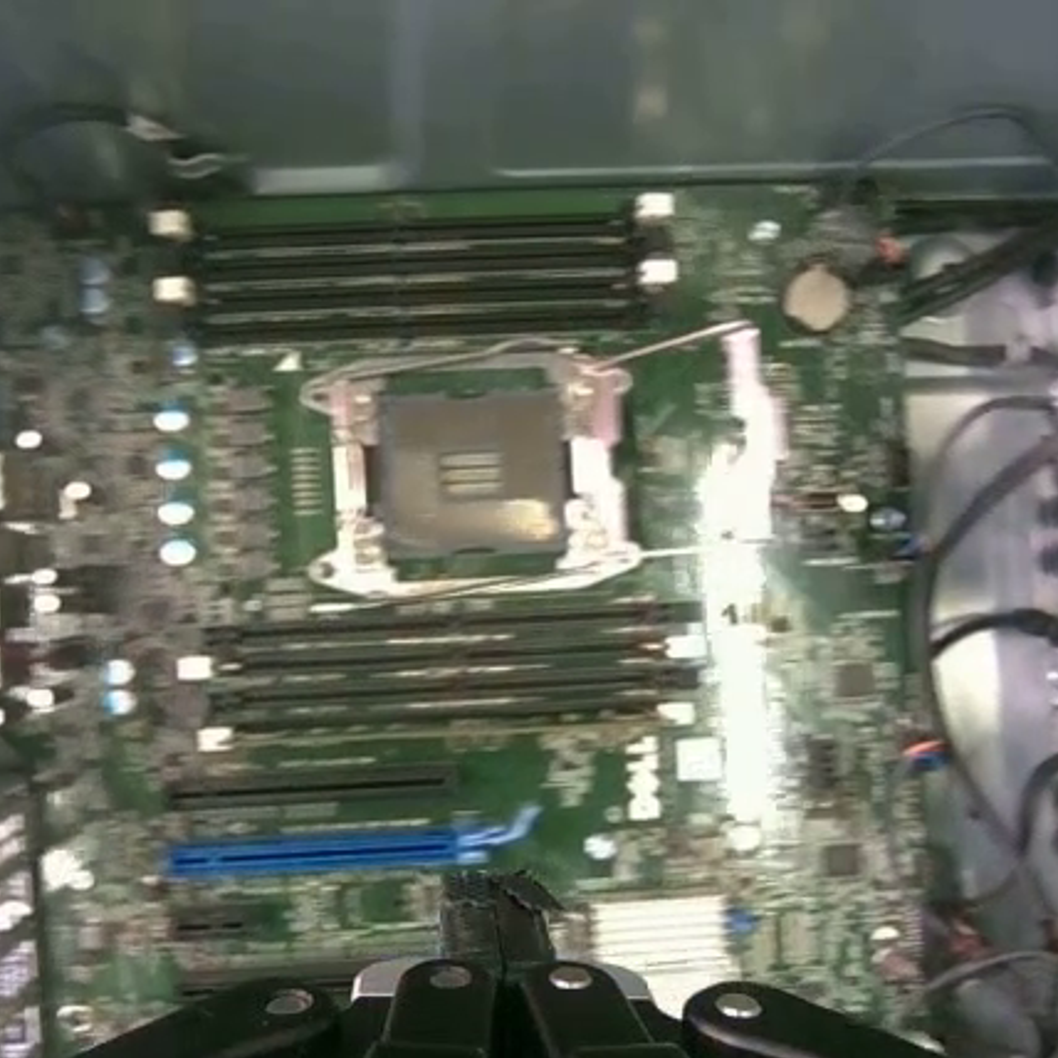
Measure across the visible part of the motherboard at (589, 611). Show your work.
Real span ≈ 27.6 cm
Endpoints: (29, 626), (899, 604)
Apparent span = √((899 - 29)² + (626 - 604)²) = 870 px
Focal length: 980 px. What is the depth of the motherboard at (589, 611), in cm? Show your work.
Distance = focal length × real span / apparent span = 980 × 27.6 / 870 = 31.1 cm
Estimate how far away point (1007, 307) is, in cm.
33.6
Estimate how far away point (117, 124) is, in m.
0.258
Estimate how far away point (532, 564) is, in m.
0.308
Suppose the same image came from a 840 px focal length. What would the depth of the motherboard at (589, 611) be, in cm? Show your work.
Distance = focal length × real span / apparent span = 840 × 27.6 / 870 = 26.6 cm
